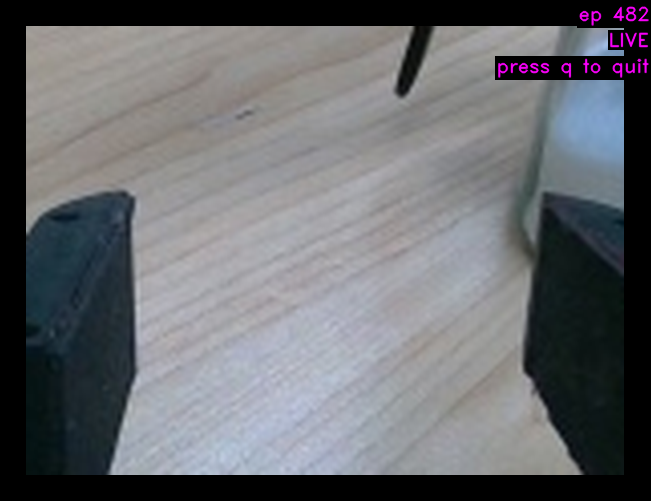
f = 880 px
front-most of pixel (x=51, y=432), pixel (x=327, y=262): Pixel (x=51, y=432)
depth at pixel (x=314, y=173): 21cm
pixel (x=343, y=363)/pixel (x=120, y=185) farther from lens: Pixel (x=120, y=185)
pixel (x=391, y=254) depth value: 20cm
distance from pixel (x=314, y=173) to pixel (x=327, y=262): 3cm
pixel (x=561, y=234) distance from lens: 10cm
